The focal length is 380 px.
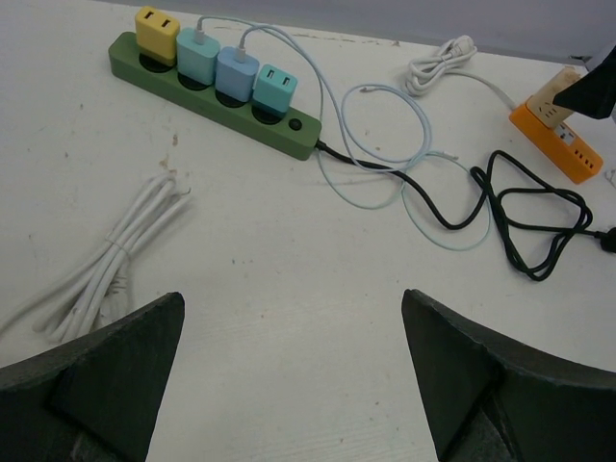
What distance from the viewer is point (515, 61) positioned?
677 mm

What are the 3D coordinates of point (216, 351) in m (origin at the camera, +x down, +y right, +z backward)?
(0.109, -0.091, -0.348)

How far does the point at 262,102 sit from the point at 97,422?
0.381m

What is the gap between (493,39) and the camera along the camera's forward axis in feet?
2.220

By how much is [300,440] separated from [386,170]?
0.315 metres

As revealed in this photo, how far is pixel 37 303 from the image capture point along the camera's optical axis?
31.9 centimetres

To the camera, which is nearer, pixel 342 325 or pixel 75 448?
pixel 75 448

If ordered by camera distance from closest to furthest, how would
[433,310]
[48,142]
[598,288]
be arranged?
[433,310] → [48,142] → [598,288]

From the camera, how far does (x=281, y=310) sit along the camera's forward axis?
0.381 metres

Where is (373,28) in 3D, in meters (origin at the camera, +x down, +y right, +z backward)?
(-0.333, 0.097, -0.603)

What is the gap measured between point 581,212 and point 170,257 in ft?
1.865

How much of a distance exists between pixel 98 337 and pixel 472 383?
9.4cm

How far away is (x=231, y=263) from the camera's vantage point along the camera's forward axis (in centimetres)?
38.4

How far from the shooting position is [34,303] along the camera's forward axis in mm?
316

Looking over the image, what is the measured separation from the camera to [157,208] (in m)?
0.351

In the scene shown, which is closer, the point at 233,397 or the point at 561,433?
the point at 561,433

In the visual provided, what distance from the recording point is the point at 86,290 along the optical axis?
0.317m
